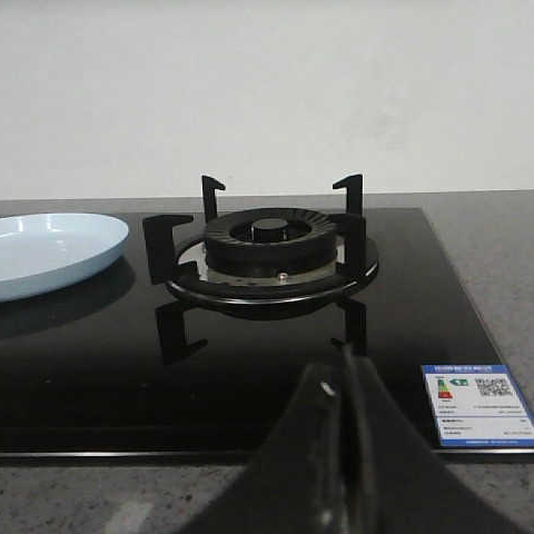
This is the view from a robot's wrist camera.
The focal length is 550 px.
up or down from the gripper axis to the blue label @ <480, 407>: down
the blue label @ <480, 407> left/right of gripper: right
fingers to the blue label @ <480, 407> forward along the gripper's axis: 12.3 cm
